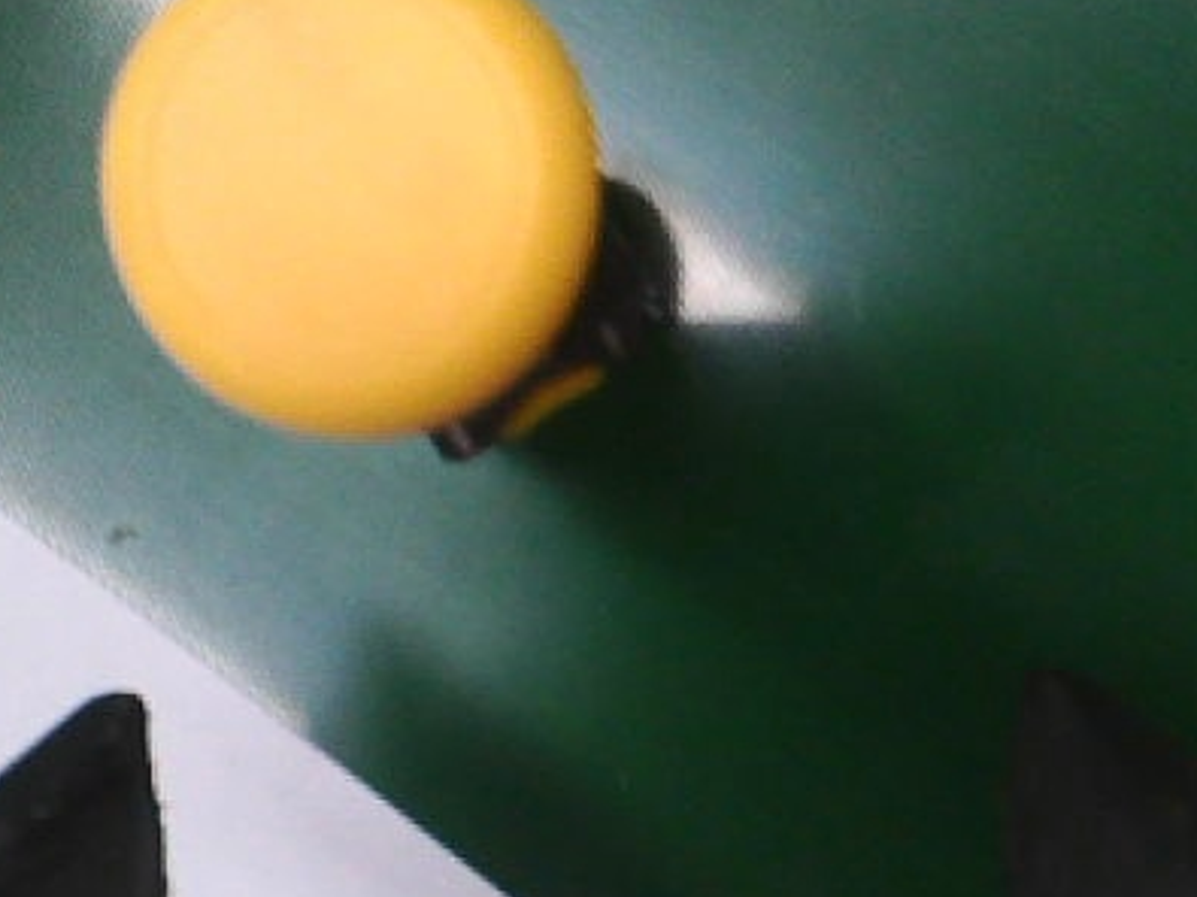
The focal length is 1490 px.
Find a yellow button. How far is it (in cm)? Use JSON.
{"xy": [356, 186], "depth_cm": 9.2}
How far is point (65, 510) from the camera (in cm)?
18.7
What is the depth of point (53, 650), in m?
0.260
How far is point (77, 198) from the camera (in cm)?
18.6
